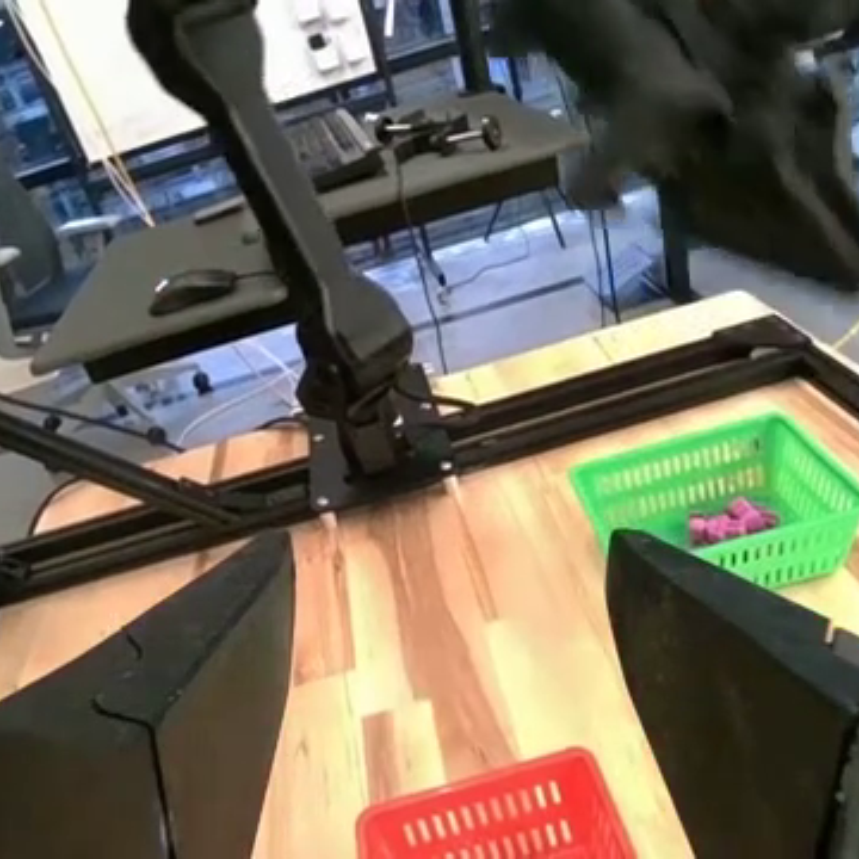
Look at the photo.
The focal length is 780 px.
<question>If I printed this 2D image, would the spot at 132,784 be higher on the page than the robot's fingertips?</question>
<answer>no</answer>
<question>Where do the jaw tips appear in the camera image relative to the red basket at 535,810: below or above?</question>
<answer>above</answer>
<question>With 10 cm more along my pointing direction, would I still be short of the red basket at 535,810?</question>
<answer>yes</answer>
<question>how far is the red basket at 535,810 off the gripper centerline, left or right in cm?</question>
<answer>5.6 cm right</answer>
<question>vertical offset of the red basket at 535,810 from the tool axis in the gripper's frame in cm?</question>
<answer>23.3 cm down</answer>
